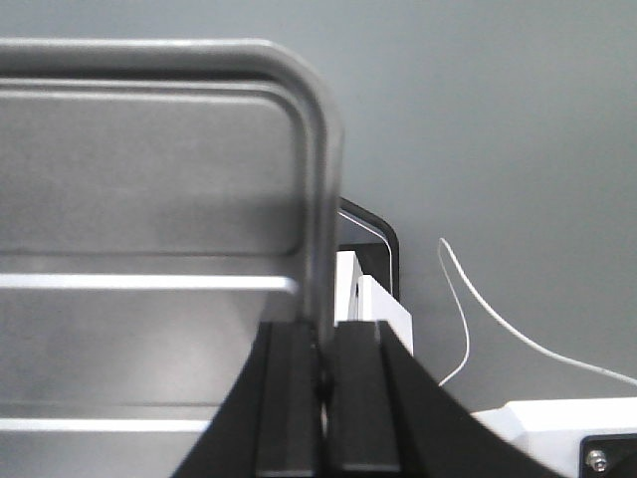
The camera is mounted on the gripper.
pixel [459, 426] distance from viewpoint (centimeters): 7.8
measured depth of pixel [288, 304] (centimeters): 13.0
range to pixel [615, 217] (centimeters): 94.8
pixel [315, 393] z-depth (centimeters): 9.4
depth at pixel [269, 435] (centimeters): 8.1
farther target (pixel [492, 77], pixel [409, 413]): pixel [492, 77]
